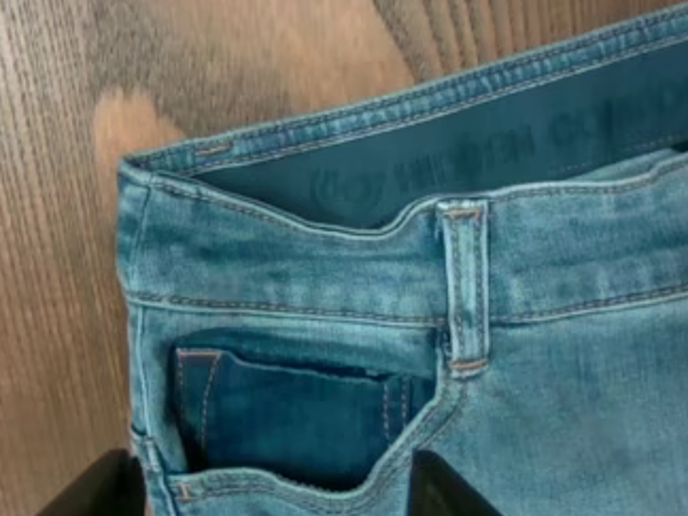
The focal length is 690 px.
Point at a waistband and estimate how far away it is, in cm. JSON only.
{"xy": [638, 238], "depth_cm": 19.7}
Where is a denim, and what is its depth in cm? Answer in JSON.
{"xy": [485, 268], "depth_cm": 19.7}
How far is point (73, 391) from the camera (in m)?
0.222
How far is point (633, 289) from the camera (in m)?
0.199
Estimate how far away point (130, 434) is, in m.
0.216
